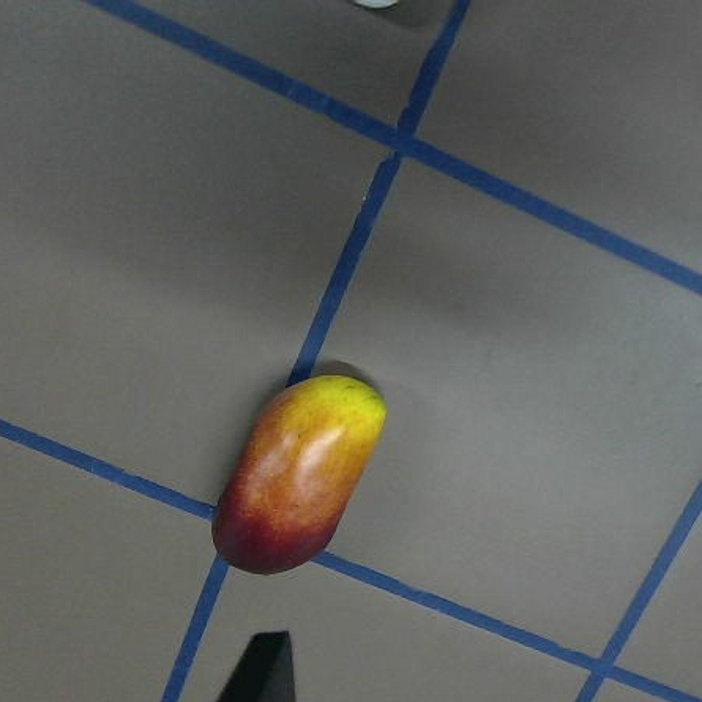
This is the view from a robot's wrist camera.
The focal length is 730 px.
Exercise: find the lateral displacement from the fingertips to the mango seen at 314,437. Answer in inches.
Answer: 3.2 in to the left
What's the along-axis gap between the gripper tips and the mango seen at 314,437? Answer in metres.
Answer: approx. 0.198 m
